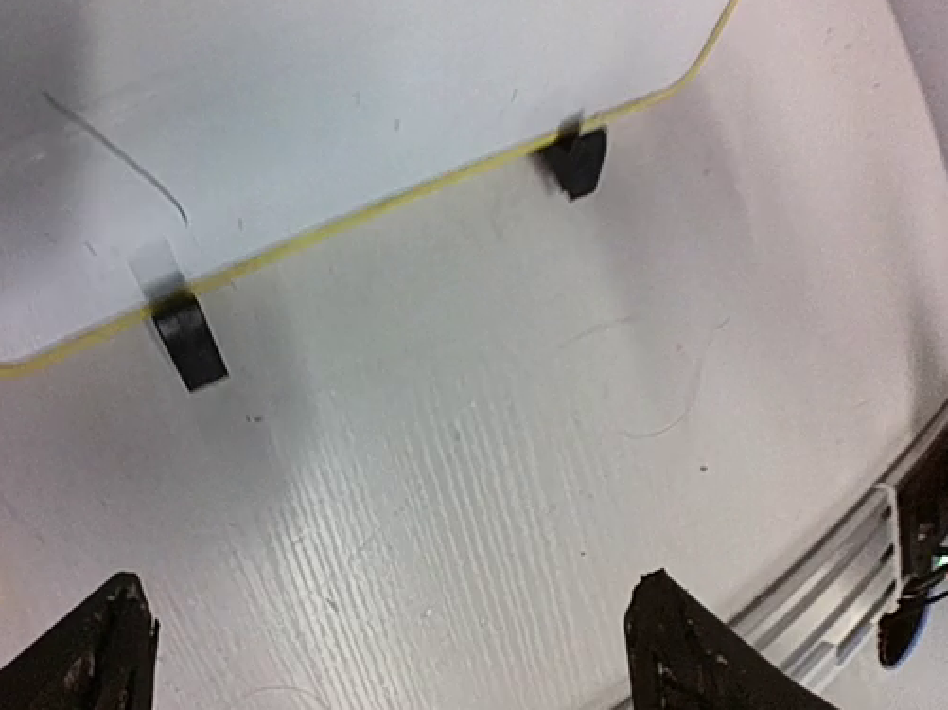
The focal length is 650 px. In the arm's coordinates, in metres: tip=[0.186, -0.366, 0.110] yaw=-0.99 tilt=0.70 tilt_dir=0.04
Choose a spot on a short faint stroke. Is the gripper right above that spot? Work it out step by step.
Short faint stroke: at (65, 112)
Where the gripper would land: (258, 488)
Error right in the image ≈ -0.056 m
Error up in the image ≈ 0.084 m
Image right, in the arm's axes = (cos(yaw), sin(yaw)) = (cos(-0.99), sin(-0.99)) = (0.549, -0.836)
Image up, in the arm's axes = (-sin(yaw), cos(yaw)) = (0.836, 0.549)
Move = error right × image right + error up × image up = -0.056 × (0.549, -0.836) + 0.084 × (0.836, 0.549) = (0.039, 0.093) m
Target = tip + move = (0.186, -0.366) + (0.039, 0.093) = (0.225, -0.273) m
Length of the move = √(0.039² + 0.093²) = 0.101 m
Lined up (within 0.02 m)? 0.101 ≥ 0.02, so no
